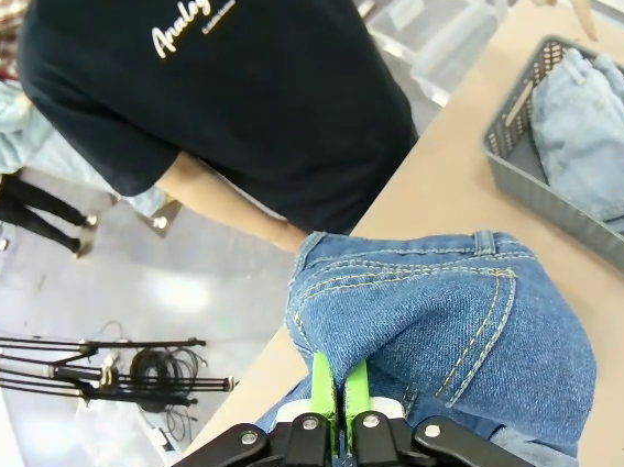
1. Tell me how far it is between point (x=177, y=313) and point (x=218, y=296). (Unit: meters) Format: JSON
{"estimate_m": 0.28}
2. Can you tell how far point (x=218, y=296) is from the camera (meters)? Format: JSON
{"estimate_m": 1.83}
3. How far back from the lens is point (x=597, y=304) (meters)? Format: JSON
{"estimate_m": 0.44}
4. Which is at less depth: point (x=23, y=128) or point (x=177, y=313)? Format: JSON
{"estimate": "point (x=23, y=128)"}
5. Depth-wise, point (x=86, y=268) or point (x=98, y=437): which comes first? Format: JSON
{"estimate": "point (x=98, y=437)"}
